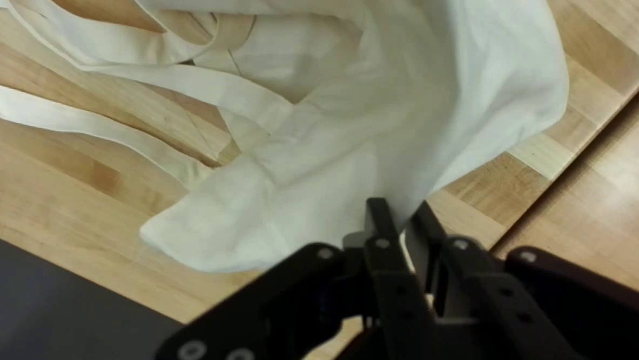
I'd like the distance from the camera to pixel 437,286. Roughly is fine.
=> 13 cm
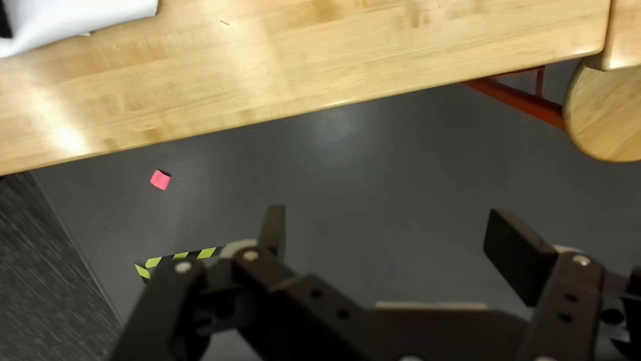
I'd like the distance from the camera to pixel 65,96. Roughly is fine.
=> 45 cm
